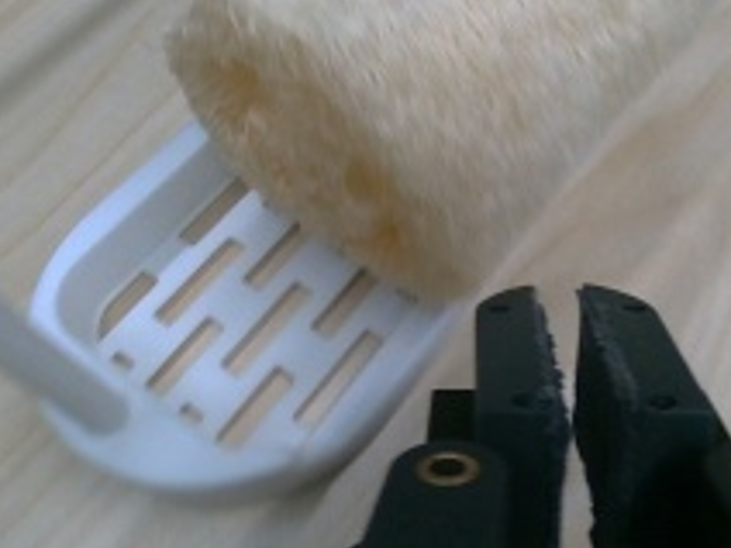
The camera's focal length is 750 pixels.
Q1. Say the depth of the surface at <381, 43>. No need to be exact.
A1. 11 centimeters.

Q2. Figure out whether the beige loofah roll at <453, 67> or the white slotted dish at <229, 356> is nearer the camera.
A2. The beige loofah roll.

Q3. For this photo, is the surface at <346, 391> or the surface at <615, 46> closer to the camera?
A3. The surface at <615, 46>.

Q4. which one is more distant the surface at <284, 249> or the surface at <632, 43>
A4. The surface at <284, 249>.

